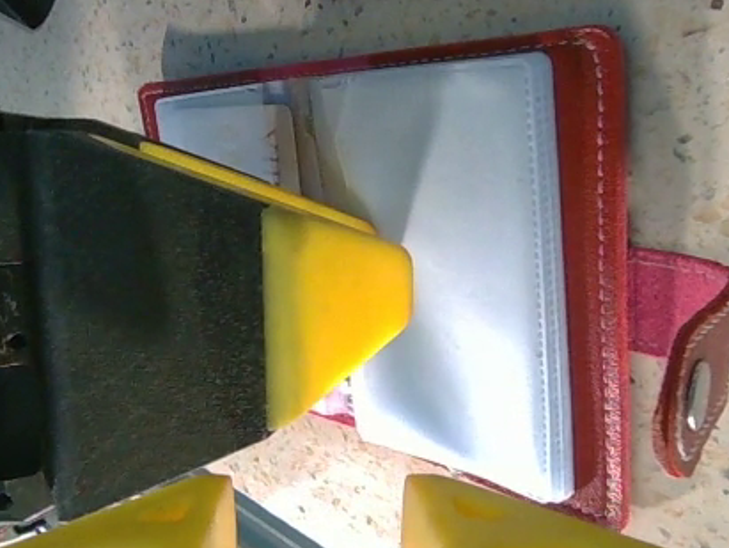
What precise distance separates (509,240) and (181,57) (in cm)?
12.7

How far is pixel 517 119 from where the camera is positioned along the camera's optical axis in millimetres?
132

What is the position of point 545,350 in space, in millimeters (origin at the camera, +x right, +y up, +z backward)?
(36, -15, -144)

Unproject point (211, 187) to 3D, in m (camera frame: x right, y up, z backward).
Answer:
(-0.023, 0.013, -0.101)

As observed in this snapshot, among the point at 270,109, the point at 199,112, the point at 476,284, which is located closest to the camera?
the point at 476,284

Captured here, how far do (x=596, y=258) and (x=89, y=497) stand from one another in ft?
0.32

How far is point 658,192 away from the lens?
12.8 centimetres

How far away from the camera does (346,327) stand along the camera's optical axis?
11.7cm

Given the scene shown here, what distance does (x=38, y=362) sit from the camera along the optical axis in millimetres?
100

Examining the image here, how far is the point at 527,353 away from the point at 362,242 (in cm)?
4.9

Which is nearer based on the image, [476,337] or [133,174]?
[133,174]

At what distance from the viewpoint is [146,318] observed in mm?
101

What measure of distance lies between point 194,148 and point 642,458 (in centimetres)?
14.7

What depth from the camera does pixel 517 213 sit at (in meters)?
0.14

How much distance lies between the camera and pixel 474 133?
139 millimetres

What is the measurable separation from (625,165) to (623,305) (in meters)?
0.03

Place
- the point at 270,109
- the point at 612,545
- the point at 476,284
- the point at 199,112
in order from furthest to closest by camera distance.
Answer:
the point at 199,112
the point at 270,109
the point at 476,284
the point at 612,545

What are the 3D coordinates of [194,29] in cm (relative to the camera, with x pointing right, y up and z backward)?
(-5.1, 7.4, -20.4)

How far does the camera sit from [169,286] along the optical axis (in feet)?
0.33

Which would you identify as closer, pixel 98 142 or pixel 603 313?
pixel 98 142

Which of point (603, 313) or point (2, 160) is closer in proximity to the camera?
point (2, 160)

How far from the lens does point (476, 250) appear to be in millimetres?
148
